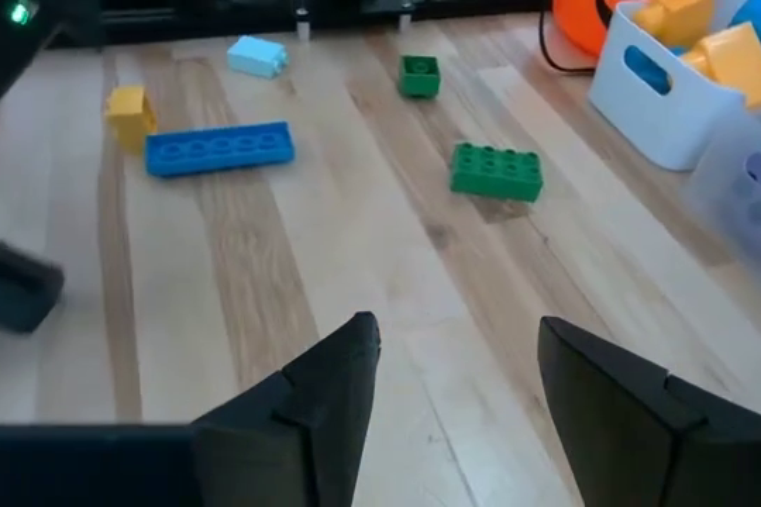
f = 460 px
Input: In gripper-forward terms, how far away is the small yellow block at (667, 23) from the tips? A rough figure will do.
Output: 33 centimeters more.
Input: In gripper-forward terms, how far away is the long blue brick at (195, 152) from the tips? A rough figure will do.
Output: 22 centimeters more.
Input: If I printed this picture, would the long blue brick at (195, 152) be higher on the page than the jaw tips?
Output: Yes.
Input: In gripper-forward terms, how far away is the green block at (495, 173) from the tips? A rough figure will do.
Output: 23 centimeters more.
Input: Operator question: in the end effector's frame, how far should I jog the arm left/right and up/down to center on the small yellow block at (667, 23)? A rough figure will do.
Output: It's 20 centimeters to the right and 10 centimeters up in the gripper's frame.
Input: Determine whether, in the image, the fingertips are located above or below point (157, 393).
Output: In the image, the fingertips are above point (157, 393).
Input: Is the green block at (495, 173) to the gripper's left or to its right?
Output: Right, judging by the image.
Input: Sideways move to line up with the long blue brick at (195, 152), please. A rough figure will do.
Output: Something like 16 centimeters to the left.
